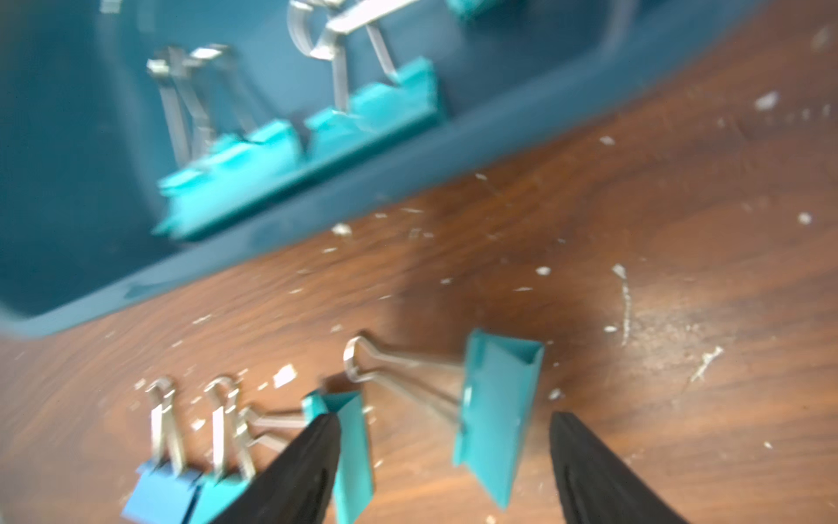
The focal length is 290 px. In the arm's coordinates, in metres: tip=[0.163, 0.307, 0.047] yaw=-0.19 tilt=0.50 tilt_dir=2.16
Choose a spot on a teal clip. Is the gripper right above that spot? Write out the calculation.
Teal clip: pixel (499, 417)
Going straight down, the gripper lands at: (461, 391)
Gap right in the picture ~ 0.015 m
Gap up in the picture ~ -0.001 m
Picture right, in the arm's axes = (cos(yaw), sin(yaw)) = (cos(-0.19), sin(-0.19)) = (0.982, -0.189)
Picture up, in the arm's axes = (-sin(yaw), cos(yaw)) = (0.189, 0.982)
Move = gap right * picture right + gap up * picture up = 0.015 * (0.982, -0.189) + (-0.001) * (0.189, 0.982) = (0.015, -0.004) m
Goal = tip + move = (0.163, 0.307) + (0.015, -0.004) = (0.178, 0.303) m
Length of the move = sqrt(0.015**2 + (-0.004)**2) = 0.016 m
Lined up (within 0.02 m)? 0.016 < 0.02, so yes
